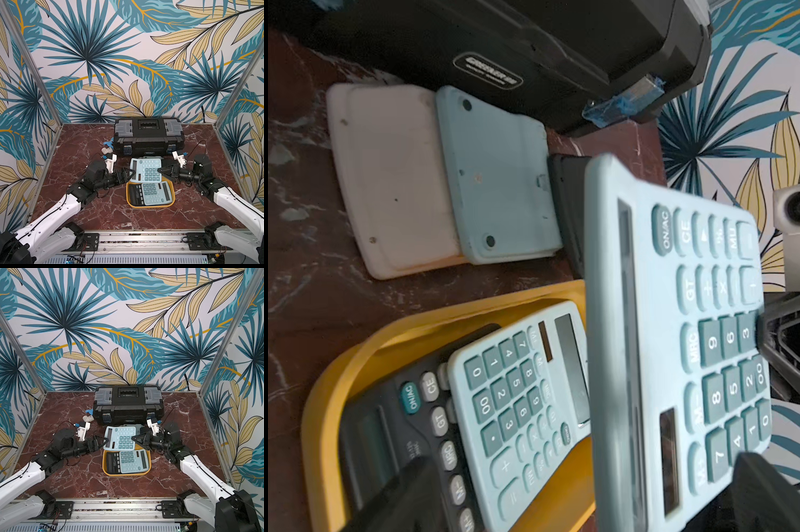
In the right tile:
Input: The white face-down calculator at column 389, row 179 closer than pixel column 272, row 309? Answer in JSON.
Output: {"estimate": false}
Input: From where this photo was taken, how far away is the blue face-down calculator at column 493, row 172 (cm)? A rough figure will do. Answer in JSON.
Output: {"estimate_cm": 28}
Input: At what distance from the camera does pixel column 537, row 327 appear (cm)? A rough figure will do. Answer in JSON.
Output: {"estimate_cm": 31}
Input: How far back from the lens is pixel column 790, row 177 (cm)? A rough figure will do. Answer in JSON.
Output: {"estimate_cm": 60}
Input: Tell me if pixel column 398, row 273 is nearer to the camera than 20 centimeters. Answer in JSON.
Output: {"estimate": false}
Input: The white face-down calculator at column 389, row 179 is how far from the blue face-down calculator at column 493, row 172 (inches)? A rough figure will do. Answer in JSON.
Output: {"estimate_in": 3}
